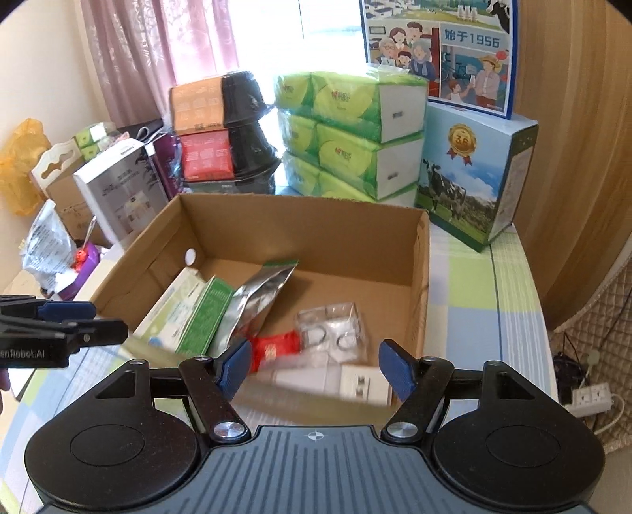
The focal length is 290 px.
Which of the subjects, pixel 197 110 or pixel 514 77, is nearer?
pixel 514 77

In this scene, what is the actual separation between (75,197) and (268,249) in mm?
1032

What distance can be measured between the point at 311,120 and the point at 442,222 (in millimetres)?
267

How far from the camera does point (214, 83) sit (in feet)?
1.22

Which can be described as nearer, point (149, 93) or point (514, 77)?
point (514, 77)

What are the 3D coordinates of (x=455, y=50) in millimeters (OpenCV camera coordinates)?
(188, -299, 278)

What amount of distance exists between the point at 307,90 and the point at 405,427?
437mm

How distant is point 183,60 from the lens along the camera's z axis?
1.07 metres

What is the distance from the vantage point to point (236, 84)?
377 mm

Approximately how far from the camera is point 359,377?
0.925 ft

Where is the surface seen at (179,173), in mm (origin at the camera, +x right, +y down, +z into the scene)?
(-258, -190, 497)

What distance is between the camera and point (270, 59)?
43.95 inches

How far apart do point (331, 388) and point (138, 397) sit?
0.24m

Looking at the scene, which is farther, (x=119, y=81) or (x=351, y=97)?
(x=119, y=81)

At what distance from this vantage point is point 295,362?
313 mm

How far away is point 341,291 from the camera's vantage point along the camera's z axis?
398mm

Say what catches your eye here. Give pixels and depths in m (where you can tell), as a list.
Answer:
- medal box (474,174): 0.352 m
- milk carton (469,40)

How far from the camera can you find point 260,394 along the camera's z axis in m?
0.22
